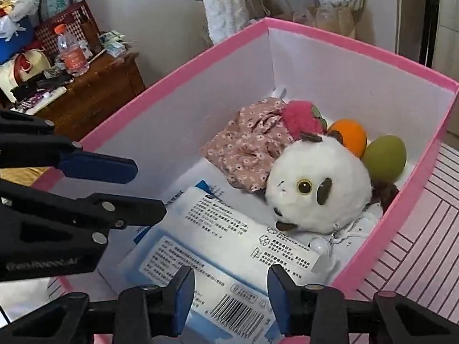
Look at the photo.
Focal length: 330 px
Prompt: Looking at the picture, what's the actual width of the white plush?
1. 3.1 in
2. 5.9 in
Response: 1.

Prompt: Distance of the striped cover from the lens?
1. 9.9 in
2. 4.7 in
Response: 1.

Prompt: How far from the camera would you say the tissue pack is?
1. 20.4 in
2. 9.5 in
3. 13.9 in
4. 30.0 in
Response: 2.

